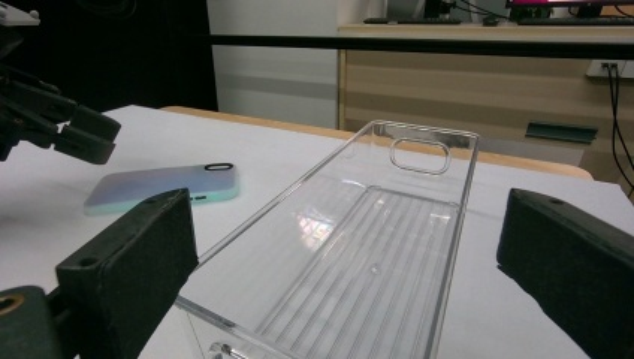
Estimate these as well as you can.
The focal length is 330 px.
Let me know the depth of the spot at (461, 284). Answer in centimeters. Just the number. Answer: 22.2
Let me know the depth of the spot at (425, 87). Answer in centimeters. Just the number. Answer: 139.4
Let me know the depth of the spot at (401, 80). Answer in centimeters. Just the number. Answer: 142.7
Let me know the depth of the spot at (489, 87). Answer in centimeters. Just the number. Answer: 128.0
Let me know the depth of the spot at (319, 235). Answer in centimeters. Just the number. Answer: 25.4
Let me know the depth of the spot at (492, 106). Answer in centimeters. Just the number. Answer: 130.4
